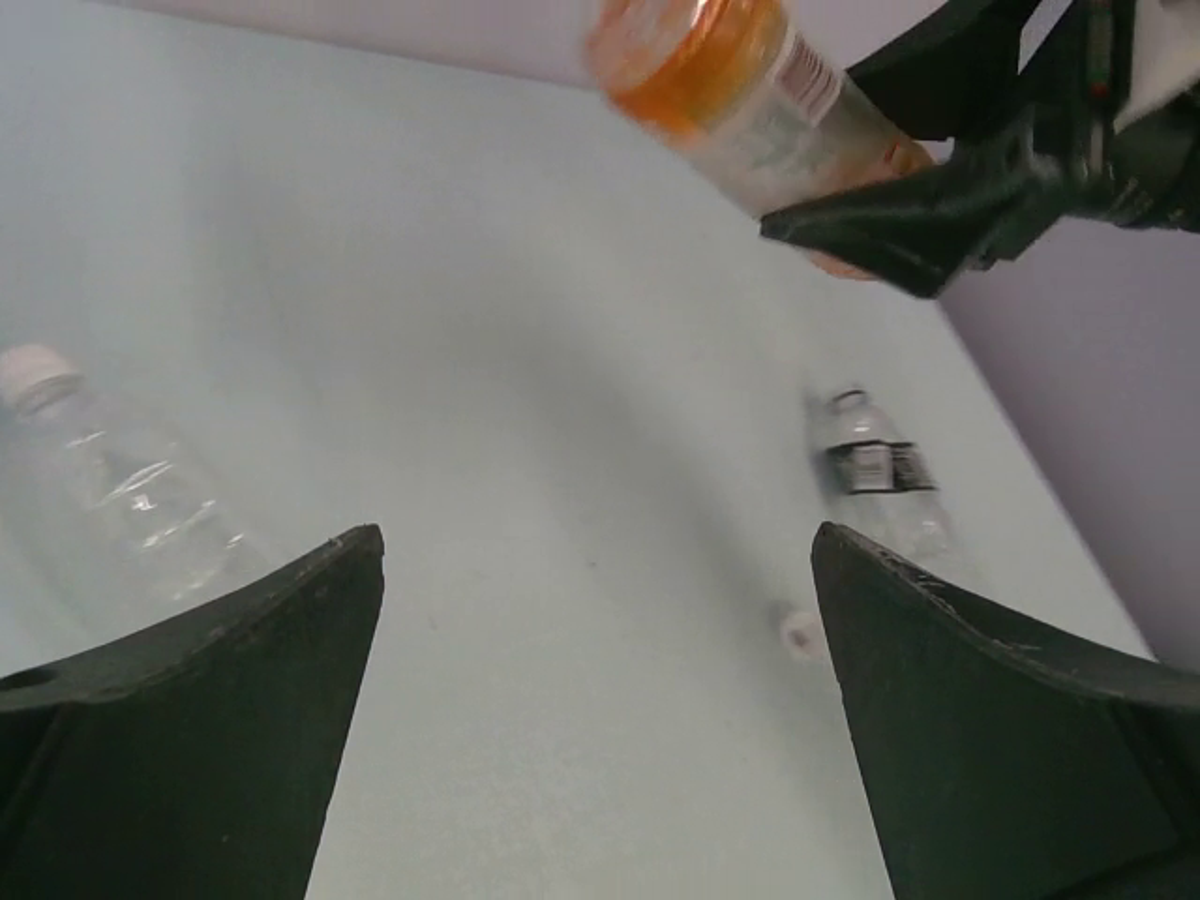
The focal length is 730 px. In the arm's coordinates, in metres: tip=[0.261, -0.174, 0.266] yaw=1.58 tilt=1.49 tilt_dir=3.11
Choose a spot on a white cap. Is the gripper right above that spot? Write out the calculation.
White cap: pixel (30, 366)
Spot straight below the gripper: (368, 770)
Error right in the image ≈ -0.179 m
Error up in the image ≈ 0.142 m
Image right, in the arm's axes = (cos(yaw), sin(yaw)) = (cos(1.58), sin(1.58)) = (-0.009, 1.000)
Image up, in the arm's axes = (-sin(yaw), cos(yaw)) = (-1.000, -0.009)
Move = error right · image right + error up · image up = -0.179 · (-0.009, 1.000) + 0.142 · (-1.000, -0.009) = (-0.140, -0.180) m
Target = tip + move = (0.261, -0.174) + (-0.140, -0.180) = (0.121, -0.354) m
Distance to move = √((-0.140)² + (-0.180)²) = 0.228 m
Lined up (within 0.02 m)? 0.228 ≥ 0.02, so no
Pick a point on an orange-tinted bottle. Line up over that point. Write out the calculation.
Orange-tinted bottle: pixel (719, 75)
Spot straight below the gripper: (368, 770)
Error right in the image ≈ 0.040 m
Error up in the image ≈ 0.186 m
Image right, in the arm's axes = (cos(yaw), sin(yaw)) = (cos(1.58), sin(1.58)) = (-0.009, 1.000)
Image up, in the arm's axes = (-sin(yaw), cos(yaw)) = (-1.000, -0.009)
Move = error right · image right + error up · image up = 0.040 · (-0.009, 1.000) + 0.186 · (-1.000, -0.009) = (-0.186, 0.038) m
Target = tip + move = (0.261, -0.174) + (-0.186, 0.038) = (0.075, -0.136) m
Distance to move = √((-0.186)² + 0.038²) = 0.190 m
Lined up already (within 0.02 m)? 0.190 ≥ 0.02, so no
